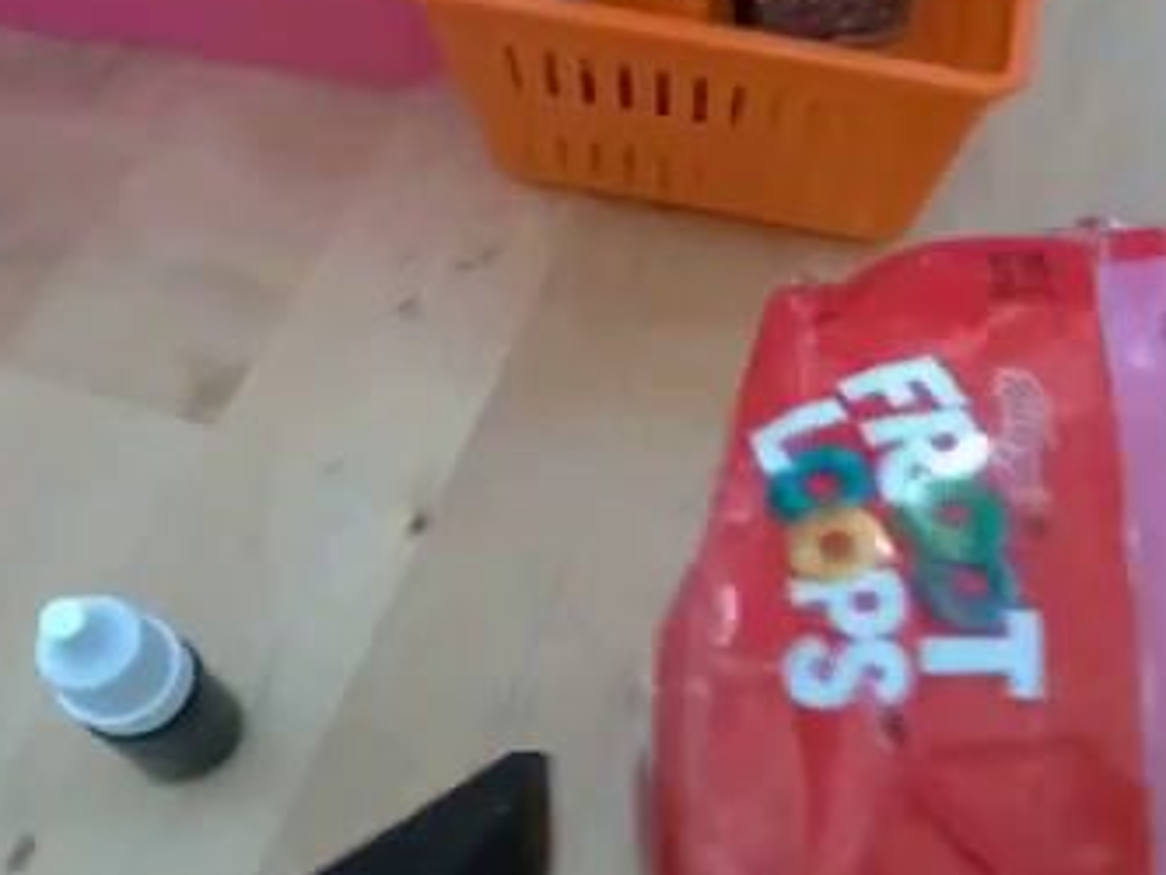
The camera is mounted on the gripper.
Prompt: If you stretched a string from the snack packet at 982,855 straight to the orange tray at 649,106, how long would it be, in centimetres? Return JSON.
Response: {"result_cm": 17.8}

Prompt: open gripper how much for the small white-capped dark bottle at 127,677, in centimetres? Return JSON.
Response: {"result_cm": 1.7}

